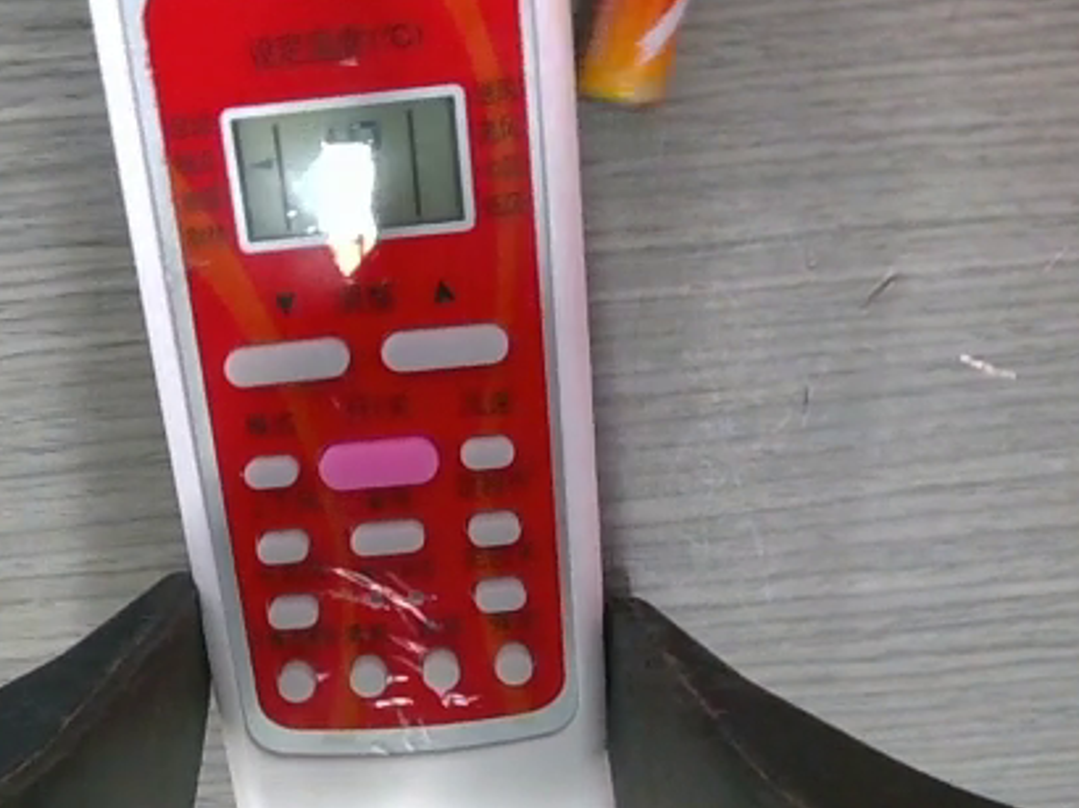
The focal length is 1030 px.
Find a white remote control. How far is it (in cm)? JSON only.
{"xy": [338, 77], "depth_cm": 11.2}
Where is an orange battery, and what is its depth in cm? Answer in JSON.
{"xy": [619, 19], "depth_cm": 11.9}
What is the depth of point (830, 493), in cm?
14.6
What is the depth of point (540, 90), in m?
0.113
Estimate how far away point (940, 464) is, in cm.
14.4
